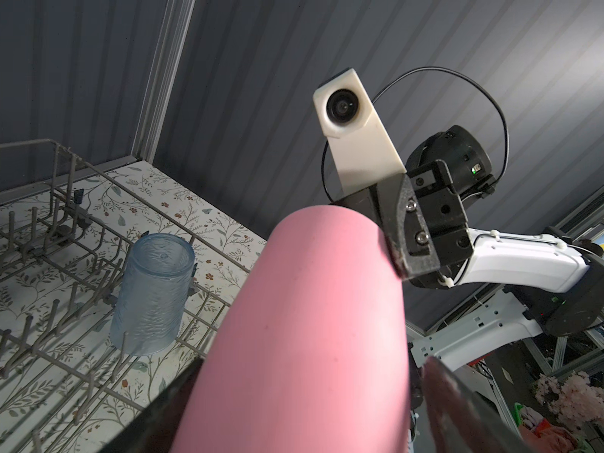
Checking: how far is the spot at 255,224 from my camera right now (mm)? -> 776 millimetres.
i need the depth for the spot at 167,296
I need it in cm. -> 30.5 centimetres.
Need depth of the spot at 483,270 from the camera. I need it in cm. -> 29.3 centimetres.
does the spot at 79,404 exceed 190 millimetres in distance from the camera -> Yes.
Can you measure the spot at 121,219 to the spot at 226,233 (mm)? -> 220 millimetres.
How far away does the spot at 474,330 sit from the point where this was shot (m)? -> 0.402 metres.
